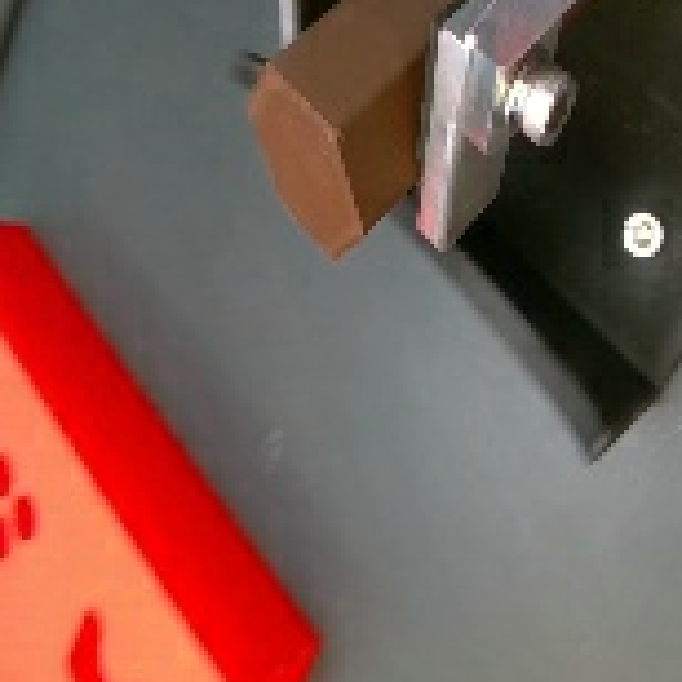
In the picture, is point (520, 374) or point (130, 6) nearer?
point (520, 374)

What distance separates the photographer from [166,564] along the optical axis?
0.254 m

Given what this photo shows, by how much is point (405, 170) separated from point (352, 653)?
0.169 meters

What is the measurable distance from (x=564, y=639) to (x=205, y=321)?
167mm

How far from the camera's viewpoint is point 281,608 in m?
0.271

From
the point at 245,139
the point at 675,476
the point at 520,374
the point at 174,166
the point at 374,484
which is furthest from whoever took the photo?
the point at 174,166

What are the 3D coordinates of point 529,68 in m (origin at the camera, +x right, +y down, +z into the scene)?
(0.031, -0.033, 0.111)

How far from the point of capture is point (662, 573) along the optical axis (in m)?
0.205

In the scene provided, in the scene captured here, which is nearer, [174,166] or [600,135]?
[600,135]

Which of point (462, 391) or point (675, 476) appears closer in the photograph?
point (675, 476)

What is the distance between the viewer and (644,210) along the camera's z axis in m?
0.197

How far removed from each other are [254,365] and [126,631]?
0.288 feet

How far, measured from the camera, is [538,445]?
8.80 inches

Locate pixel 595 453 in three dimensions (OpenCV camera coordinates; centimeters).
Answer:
(5.2, 1.7, 14.3)

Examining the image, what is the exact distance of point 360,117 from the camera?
0.124m

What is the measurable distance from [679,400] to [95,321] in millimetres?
256

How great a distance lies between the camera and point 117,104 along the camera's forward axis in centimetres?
32.3

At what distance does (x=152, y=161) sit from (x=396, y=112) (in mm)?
207

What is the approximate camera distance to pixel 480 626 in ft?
0.775

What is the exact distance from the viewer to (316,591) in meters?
0.271

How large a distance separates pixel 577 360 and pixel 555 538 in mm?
70

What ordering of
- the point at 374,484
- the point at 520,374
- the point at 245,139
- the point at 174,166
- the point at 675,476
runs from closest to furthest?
the point at 675,476
the point at 520,374
the point at 374,484
the point at 245,139
the point at 174,166

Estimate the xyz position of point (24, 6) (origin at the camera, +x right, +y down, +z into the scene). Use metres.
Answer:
(-0.168, -0.133, 0.358)
